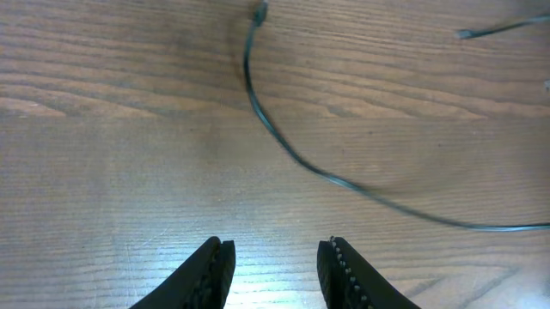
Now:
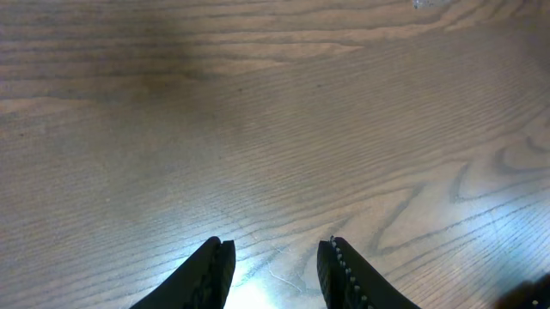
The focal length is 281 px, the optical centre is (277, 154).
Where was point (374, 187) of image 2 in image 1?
[469, 256]
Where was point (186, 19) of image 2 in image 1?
[340, 59]
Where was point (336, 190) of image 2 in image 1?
[433, 249]
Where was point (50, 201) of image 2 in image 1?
[197, 191]
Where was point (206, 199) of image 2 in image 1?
[319, 225]
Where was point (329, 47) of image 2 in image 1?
[456, 111]
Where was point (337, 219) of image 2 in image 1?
[428, 277]
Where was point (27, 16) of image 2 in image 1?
[221, 33]
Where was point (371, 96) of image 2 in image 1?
[485, 166]
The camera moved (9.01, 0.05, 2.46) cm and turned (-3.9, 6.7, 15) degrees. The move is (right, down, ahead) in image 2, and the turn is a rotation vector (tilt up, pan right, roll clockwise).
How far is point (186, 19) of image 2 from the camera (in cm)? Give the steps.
In image 1: (340, 59)
Lens distortion: small
With the camera's turn undone = (340, 59) rotated by (3.9, -6.7, -15) degrees = (278, 30)
Parallax in x = 278 − 186 = 92 px
Pixels from centre = 278 − 277 = 1 px
Depth = (focal length × move right − pixels from centre × move ahead) ÷ parallax = (281 × 9.01 − 1 × 2.46) ÷ 92 = (2531.81 − 2.46) ÷ 92 = 2529.35 ÷ 92 = 27.5 cm
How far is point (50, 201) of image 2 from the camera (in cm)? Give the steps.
In image 1: (197, 191)
Lens distortion: small
With the camera's turn undone = (197, 191) rotated by (3.9, -6.7, -15) degrees = (172, 197)
Parallax in x = 172 − 50 = 122 px
Pixels from centre = 172 − 277 = -105 px
Depth = (focal length × move right − pixels from centre × move ahead) ÷ parallax = (281 × 9.01 − (-105) × 2.46) ÷ 122 = (2531.81 − (-258.3)) ÷ 122 = 2790.11 ÷ 122 = 22.9 cm
